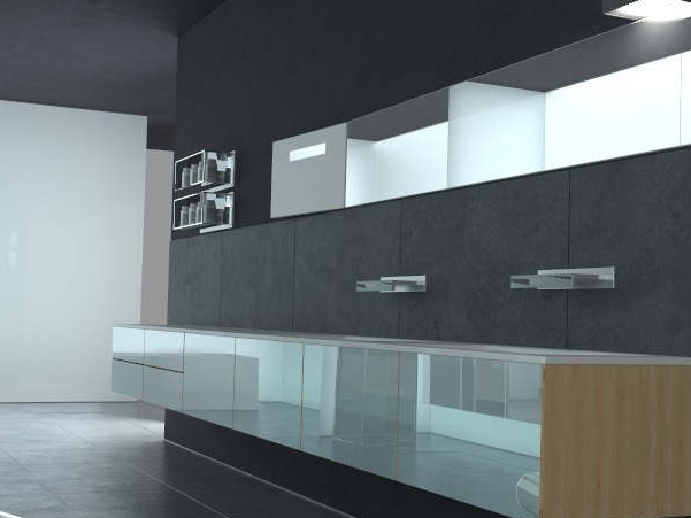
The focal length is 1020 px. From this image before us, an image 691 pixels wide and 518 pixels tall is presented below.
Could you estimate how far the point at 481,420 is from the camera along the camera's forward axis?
3.68 meters

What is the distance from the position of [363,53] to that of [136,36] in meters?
4.02

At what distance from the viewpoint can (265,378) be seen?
545cm

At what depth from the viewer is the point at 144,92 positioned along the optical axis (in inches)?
473

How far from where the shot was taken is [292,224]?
700 centimetres

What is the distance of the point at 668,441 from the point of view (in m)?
3.63

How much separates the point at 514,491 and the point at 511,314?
1.39 m

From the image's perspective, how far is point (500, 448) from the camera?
141 inches

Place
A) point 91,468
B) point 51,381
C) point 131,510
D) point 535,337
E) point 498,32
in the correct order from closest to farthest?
point 535,337, point 498,32, point 131,510, point 91,468, point 51,381

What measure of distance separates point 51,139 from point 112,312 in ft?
7.70

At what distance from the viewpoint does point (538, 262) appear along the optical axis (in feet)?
15.1

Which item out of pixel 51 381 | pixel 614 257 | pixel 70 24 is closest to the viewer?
pixel 614 257

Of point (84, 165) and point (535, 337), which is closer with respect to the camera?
point (535, 337)

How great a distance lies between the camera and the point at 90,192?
12992 mm

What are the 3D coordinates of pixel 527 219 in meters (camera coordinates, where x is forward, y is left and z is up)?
(4.70, -0.82, 0.18)

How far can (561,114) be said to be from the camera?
4490 millimetres

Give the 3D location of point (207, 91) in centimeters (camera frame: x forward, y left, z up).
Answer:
(877, 119, 145)

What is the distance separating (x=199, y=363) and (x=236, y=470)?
1.62 metres

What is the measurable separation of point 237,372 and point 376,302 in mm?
897

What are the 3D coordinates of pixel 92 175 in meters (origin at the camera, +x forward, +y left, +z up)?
(13.01, 3.26, 1.08)

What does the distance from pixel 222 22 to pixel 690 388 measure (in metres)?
5.86

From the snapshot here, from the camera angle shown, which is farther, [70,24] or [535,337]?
[70,24]

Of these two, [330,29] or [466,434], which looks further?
[330,29]
